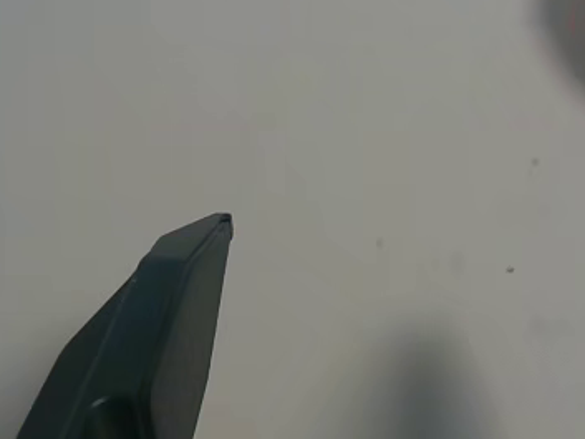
Query: Could you tell me how far apart point (158,294) and point (251,423) really are?
A) 52 mm
B) 84 mm
Result: B
Query: Find the distance between point (247,342) and the camera.
A) 378 mm
B) 772 mm
C) 90 mm
D) 185 mm
Result: D
Query: please estimate depth for point (158,294)
A) 211 mm
B) 97 mm
Result: B
Query: Which sits further from the lens, point (312,126) or point (251,423)?
A) point (251,423)
B) point (312,126)
Result: B
Query: From where this photo was taken, how far away is point (383,77)?
A) 460 mm
B) 243 mm
C) 128 mm
Result: B
Query: If you stretched a string from point (383,77) straight to point (312,126), how long would it be?
A) 11 mm
B) 20 mm
C) 35 mm
D) 6 mm
Result: C
Query: Please report the distance between the lens and point (572,179).
A) 200 mm
B) 385 mm
Result: A
Query: how far between point (572,179) and point (247,342)
A) 36 mm
B) 199 mm
C) 112 mm
D) 63 mm
Result: C
